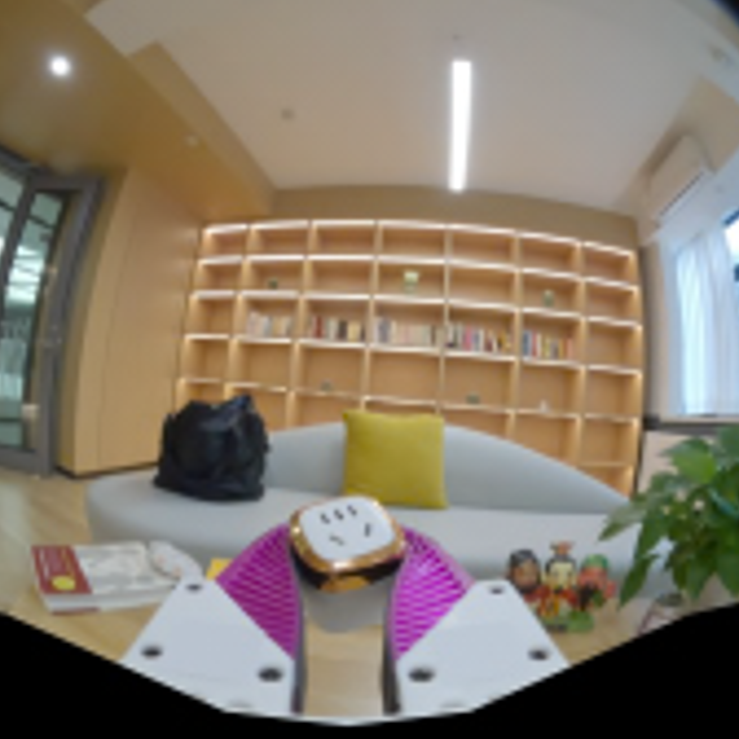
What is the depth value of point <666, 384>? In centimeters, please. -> Around 239.0 cm
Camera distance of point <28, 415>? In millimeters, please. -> Around 1769 mm
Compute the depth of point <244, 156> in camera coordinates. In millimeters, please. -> Around 2318 mm
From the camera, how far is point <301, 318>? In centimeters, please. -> Around 289.7 cm
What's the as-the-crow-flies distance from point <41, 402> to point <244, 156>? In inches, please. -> Around 85.7 in
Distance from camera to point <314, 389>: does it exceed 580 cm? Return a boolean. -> False
